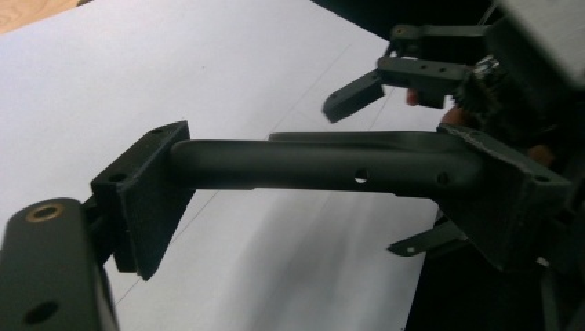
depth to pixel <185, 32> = 39.5 cm
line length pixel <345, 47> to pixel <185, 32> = 23.2 cm
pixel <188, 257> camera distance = 24.3 cm
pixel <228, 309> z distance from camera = 22.8 cm
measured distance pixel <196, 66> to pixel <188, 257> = 23.3 cm
